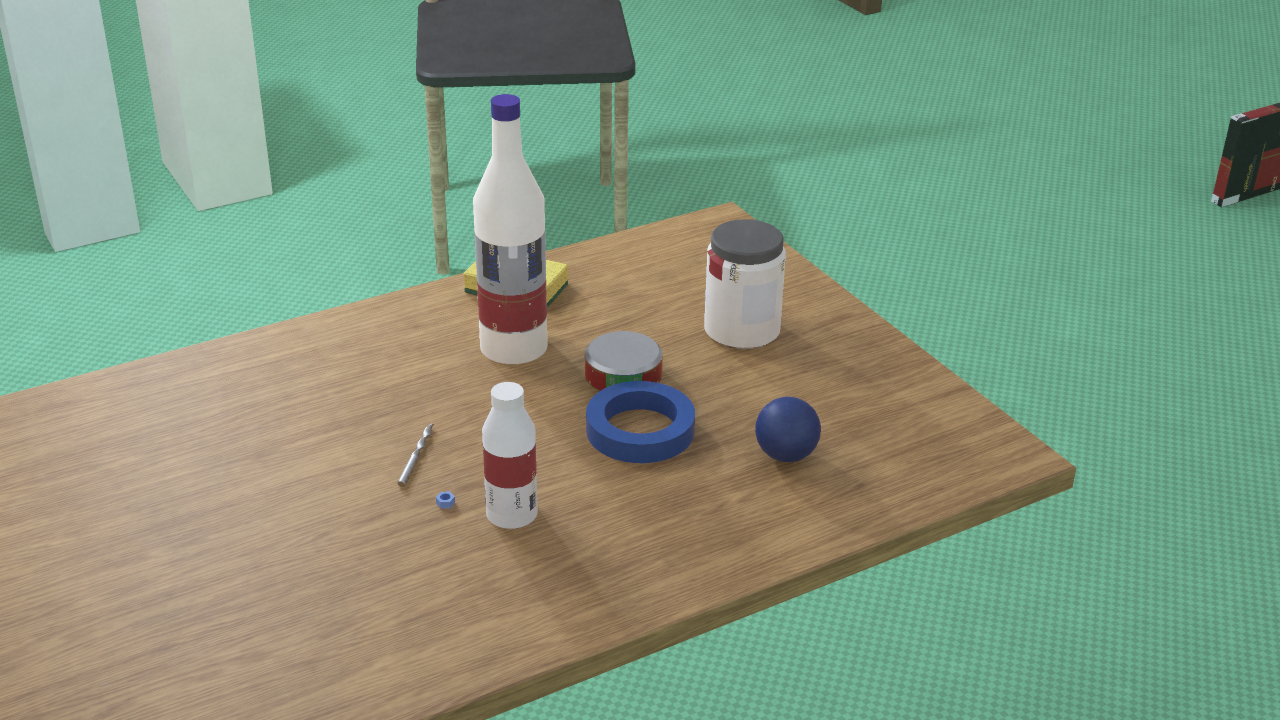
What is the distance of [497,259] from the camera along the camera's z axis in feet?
5.67

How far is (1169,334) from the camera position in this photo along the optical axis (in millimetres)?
3297

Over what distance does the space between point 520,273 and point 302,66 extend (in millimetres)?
2815

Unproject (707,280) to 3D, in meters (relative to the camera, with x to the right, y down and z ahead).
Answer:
(0.076, -0.089, 1.817)

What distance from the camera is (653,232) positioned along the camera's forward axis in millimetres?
2056

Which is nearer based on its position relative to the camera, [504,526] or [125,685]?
[125,685]

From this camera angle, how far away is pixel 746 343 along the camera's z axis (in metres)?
1.82

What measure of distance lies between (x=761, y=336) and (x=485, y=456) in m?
0.42

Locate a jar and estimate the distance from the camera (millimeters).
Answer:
(744, 284), 1780 millimeters

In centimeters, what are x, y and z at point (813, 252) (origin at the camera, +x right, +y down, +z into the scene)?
(38.0, -23.6, 355.6)

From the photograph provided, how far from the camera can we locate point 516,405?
1.50 meters

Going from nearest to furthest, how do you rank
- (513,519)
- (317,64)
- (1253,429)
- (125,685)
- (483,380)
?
(125,685) < (513,519) < (483,380) < (1253,429) < (317,64)

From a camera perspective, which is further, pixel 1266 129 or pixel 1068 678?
pixel 1266 129

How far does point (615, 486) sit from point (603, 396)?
12.6 centimetres

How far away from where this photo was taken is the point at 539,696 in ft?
4.64

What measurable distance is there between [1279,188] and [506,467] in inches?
113.07

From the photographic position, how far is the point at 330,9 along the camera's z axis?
4.70m

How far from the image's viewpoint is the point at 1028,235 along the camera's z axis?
363.4 centimetres
